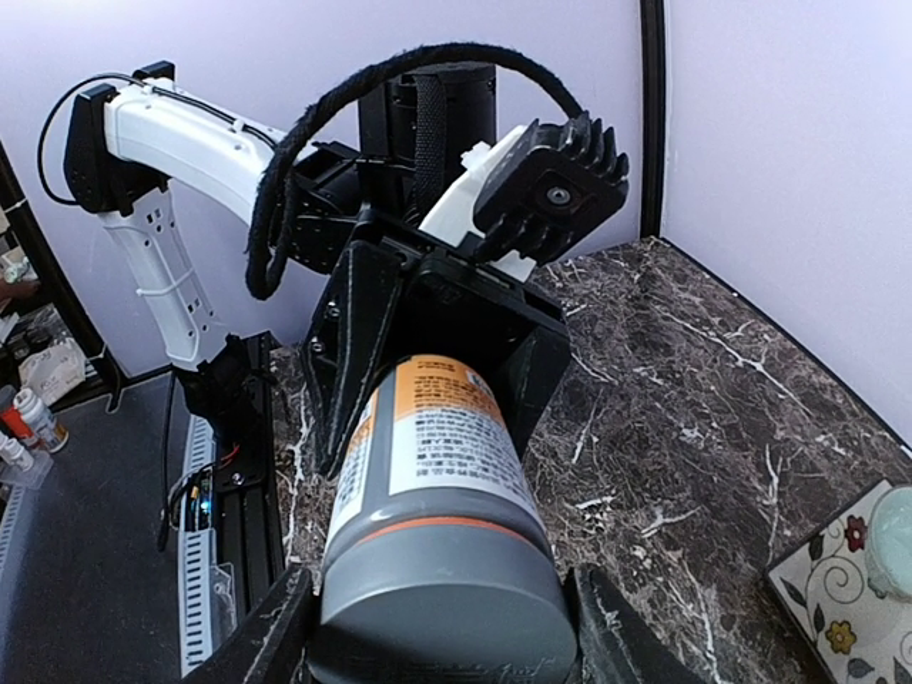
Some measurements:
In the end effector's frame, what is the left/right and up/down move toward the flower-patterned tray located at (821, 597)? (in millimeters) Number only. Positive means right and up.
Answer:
(342, -253)
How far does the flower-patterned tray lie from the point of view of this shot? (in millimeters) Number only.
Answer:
307
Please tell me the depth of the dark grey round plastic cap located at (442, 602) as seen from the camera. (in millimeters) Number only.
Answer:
72
